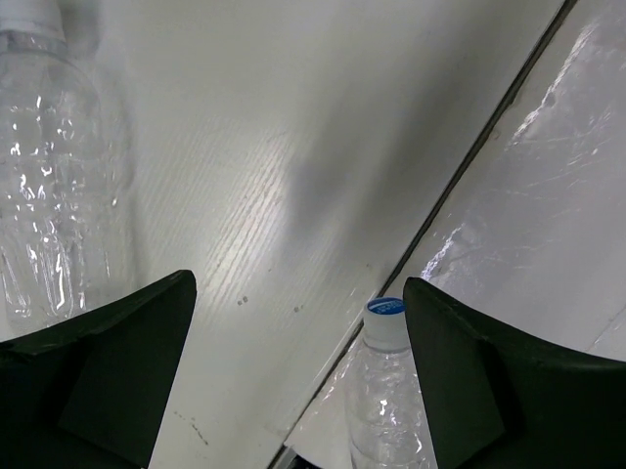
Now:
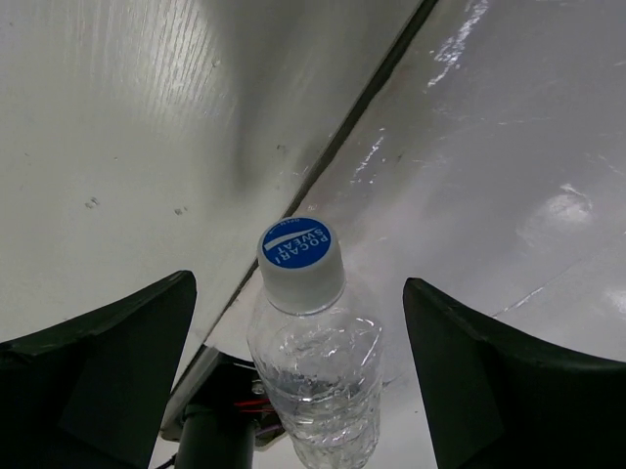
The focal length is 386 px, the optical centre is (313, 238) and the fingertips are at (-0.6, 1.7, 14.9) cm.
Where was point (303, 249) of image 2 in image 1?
[392, 307]
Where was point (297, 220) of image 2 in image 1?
[386, 298]
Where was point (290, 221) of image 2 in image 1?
[381, 298]
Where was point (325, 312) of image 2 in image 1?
[403, 352]
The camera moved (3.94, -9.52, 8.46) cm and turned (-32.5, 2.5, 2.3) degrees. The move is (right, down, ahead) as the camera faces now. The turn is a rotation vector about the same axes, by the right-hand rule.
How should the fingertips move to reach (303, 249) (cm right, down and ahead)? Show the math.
In image 1: (392, 307)
Lens distortion: small
Without the rotation = (392, 307) rotated by (32.5, -2.5, -2.3) degrees = (377, 76)
Shift in y = 76 - 249 = -173 px
Pixels from centre = 76 - 238 = -162 px
Depth = (focal length · move down - pixels from centre · move ahead) / shift = (386 · (-9.52) - (-162) · 8.46) / (-173) = (-3674.72 - (-1370.52)) / (-173) = -2304.2 / (-173) = 13.3 cm
Right of the camera = (x - centre x) · depth / focal length = (303 - 313) · 13.3 / 386 = -0.3 cm
Down from the camera = (y - centre y) · depth / focal length = (249 - 238) · 13.3 / 386 = 0.4 cm
Offset = (right, down, depth) - fingertips = (-0.3, 0.4, 13.3) - (-0.6, 1.7, 14.9) = (0.3, -1.3, -1.6) cm
Between the fingers? no
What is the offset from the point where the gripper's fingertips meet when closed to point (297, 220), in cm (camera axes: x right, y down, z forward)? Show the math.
In image 1: (386, 298)
Lens distortion: small
Without the rotation = (386, 298) rotated by (32.5, -2.5, -2.3) degrees = (371, 66)
Shift in y = 66 - 220 = -154 px
Pixels from centre = 66 - 238 = -172 px
Depth = (focal length · move down - pixels from centre · move ahead) / shift = (386 · (-9.52) - (-172) · 8.46) / (-154) = (-3674.72 - (-1455.12)) / (-154) = -2219.6 / (-154) = 14.4 cm
Right of the camera = (x - centre x) · depth / focal length = (297 - 313) · 14.4 / 386 = -0.6 cm
Down from the camera = (y - centre y) · depth / focal length = (220 - 238) · 14.4 / 386 = -0.7 cm
Offset = (right, down, depth) - fingertips = (-0.6, -0.7, 14.4) - (-0.6, 1.7, 14.9) = (0.0, -2.4, -0.5) cm
Between the fingers? no
